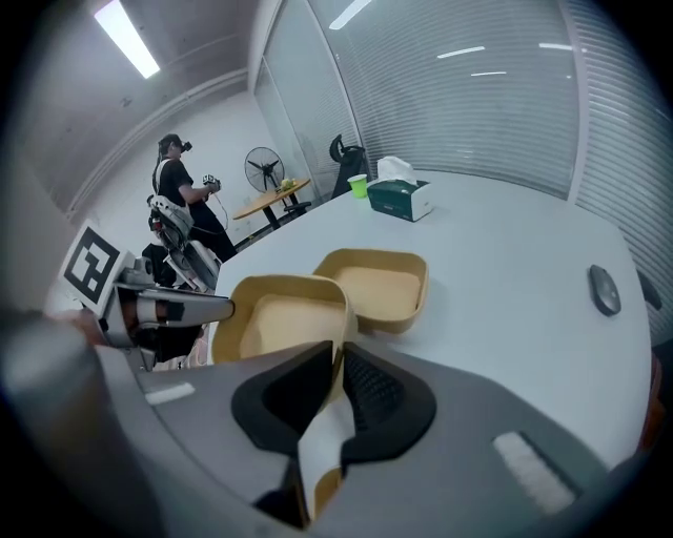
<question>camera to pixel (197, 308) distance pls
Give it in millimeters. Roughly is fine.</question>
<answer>123</answer>
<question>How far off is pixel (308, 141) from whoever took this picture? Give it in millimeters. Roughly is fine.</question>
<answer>1379</answer>
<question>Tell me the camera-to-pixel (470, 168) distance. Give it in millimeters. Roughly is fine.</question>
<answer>481</answer>
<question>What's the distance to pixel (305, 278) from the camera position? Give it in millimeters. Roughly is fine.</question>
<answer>160</answer>
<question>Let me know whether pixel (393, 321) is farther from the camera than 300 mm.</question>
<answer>Nope.</answer>
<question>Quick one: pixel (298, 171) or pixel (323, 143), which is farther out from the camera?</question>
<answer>pixel (298, 171)</answer>
